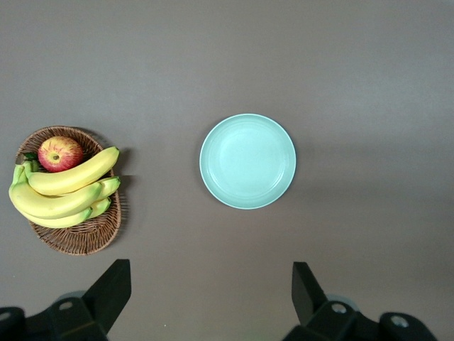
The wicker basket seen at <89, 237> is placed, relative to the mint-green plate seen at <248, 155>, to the left in this shot.
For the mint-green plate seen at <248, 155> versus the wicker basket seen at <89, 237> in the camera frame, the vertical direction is up.
